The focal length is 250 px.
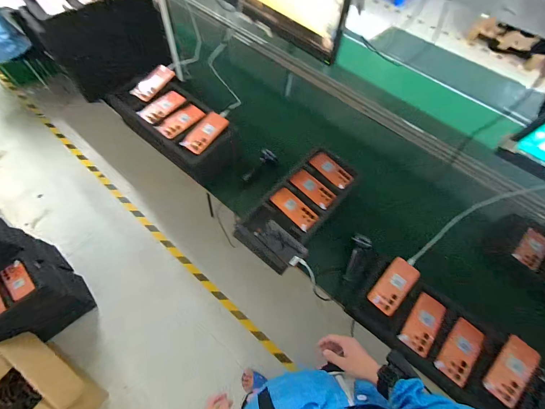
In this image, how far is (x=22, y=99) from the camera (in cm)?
200.5

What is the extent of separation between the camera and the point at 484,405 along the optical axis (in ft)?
1.993

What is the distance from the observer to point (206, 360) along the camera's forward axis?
1.409m

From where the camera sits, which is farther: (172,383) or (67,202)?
(67,202)

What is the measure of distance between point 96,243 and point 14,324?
27.61 inches

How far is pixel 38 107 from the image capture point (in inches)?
78.52

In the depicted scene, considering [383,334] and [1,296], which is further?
[1,296]

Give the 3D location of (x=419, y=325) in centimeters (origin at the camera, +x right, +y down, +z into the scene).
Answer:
(41.8, 34.2, 70.5)

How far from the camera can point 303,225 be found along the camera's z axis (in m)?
0.856

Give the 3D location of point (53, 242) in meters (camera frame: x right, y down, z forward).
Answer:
(-1.427, 0.245, 1.618)

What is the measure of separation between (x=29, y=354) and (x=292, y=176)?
133.4 centimetres

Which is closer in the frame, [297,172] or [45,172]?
[297,172]

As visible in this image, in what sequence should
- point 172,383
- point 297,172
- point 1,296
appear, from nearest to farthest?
point 297,172, point 1,296, point 172,383

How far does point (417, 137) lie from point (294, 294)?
1092mm

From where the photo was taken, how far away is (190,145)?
2.905ft

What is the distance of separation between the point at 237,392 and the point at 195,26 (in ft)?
5.823

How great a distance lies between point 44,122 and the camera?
202.9cm

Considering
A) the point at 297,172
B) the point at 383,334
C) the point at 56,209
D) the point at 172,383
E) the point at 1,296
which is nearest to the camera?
the point at 383,334

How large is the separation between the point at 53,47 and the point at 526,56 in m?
1.444

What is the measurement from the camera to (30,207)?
1.731m

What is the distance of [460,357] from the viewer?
2.175 ft

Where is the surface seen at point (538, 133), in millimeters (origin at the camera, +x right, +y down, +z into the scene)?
(506, -135, 473)

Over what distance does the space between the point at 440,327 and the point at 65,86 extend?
110.62 inches
